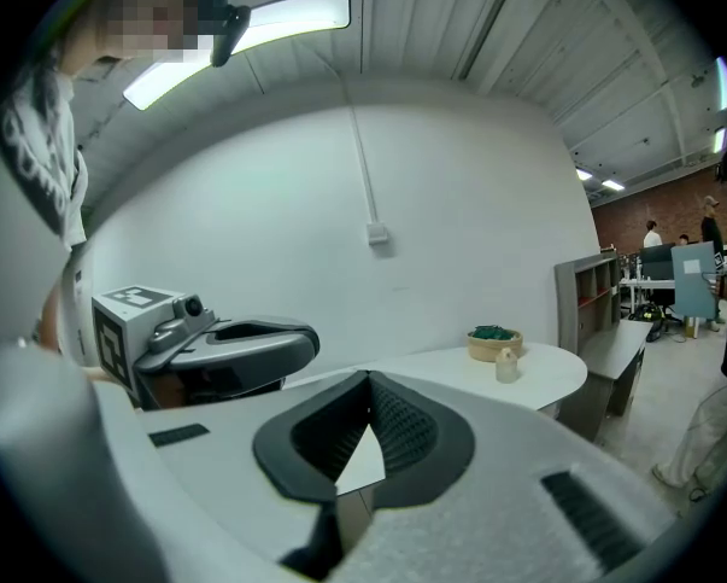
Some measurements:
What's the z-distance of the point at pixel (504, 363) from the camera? Close to 18.0in.
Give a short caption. Grippers near a white table indoors
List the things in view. Two grippers, white table, basket, small pale object, shelf unit, people, ceiling lights
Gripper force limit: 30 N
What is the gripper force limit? The gripper force limit is 30 N.
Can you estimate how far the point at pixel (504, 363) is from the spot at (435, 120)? Best guess: 53.9in.
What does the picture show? A fisheye view over a grey gripper shows a second similar device, a white table with a basket on it, and people in a large room beyond.
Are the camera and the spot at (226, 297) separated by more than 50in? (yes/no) No.
